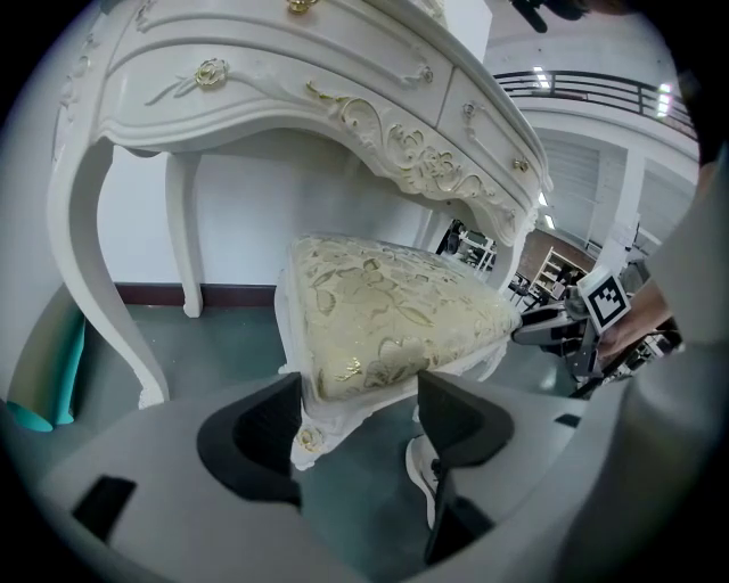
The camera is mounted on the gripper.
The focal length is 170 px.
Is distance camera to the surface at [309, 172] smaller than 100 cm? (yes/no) Yes
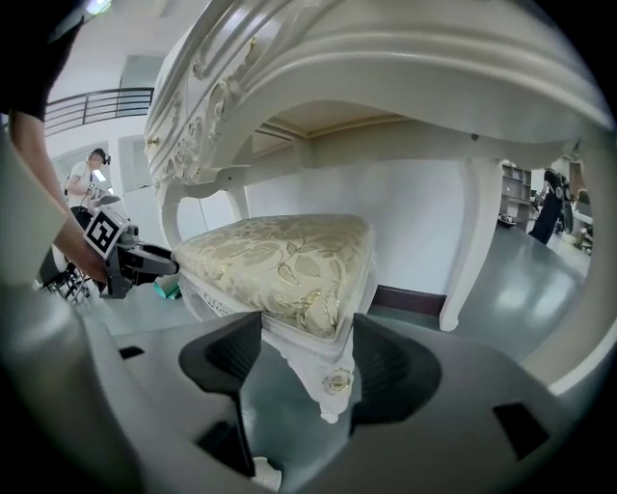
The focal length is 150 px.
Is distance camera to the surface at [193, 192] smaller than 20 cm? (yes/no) No
